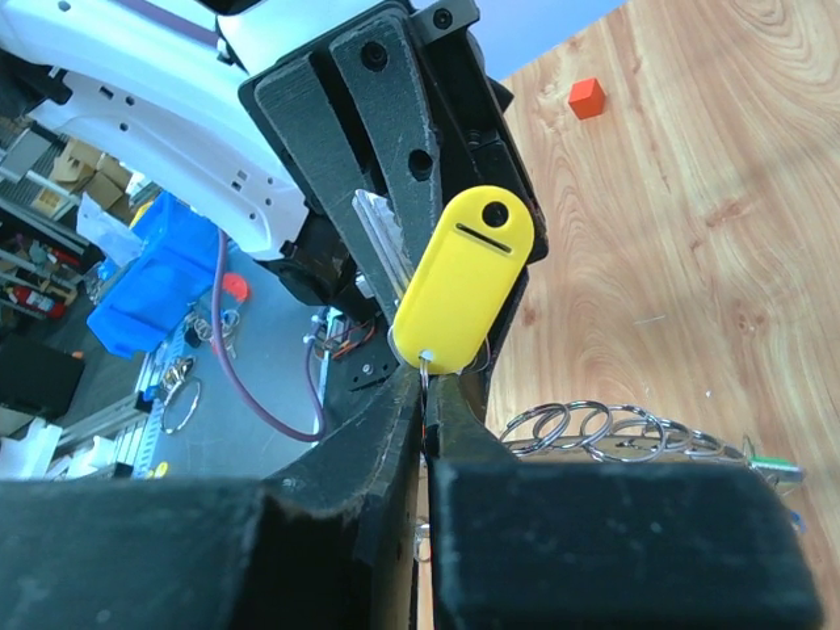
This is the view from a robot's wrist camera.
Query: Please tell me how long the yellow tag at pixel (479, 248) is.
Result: 4.6 centimeters.
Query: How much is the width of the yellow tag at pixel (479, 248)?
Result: 2.2 centimeters.
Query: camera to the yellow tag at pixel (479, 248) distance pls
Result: 13.2 centimeters.
